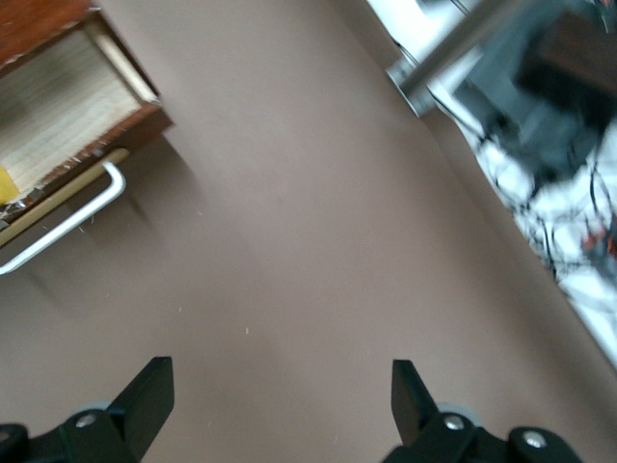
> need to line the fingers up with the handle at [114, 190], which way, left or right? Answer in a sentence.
To bring the tool in line with the handle at [114, 190], nudge it left.
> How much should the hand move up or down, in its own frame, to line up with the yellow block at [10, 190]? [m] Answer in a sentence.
The up/down offset of the yellow block at [10, 190] from the tool axis, in the gripper's frame, is 0.078 metres up.
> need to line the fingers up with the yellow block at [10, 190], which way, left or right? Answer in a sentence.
To bring the tool in line with the yellow block at [10, 190], nudge it left.
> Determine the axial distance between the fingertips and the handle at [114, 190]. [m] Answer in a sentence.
Depth-wise, along the approach, the handle at [114, 190] lies in front of the fingers by 0.241 metres.
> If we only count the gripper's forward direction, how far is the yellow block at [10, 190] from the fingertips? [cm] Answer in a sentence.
In the gripper's forward direction, the gap from the tips to the yellow block at [10, 190] measures 24.4 centimetres.
